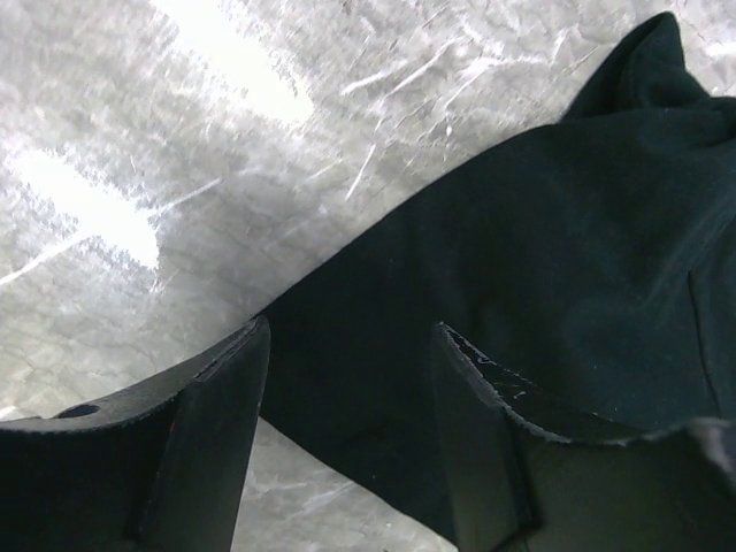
The estimated distance from the surface at (503, 473) to the surface at (666, 329) is 0.155m.
From the lens, the surface at (533, 528) is about 0.064m away.
The surface at (503, 473) sits 0.071m from the camera.
